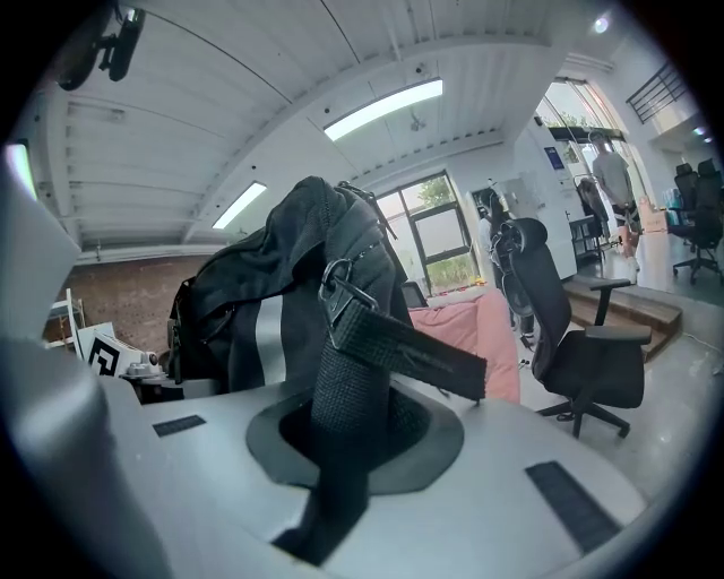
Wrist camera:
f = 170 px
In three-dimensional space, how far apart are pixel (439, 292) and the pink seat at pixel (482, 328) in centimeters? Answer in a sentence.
The estimated distance from the pink seat at pixel (482, 328) to pixel (439, 292) is 257 centimetres.

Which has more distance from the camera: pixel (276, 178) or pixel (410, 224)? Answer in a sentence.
Between pixel (276, 178) and pixel (410, 224), the one that lies farther from the camera is pixel (410, 224).

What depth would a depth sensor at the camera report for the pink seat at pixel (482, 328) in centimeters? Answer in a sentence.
The distance between the lens and the pink seat at pixel (482, 328) is 64 centimetres.

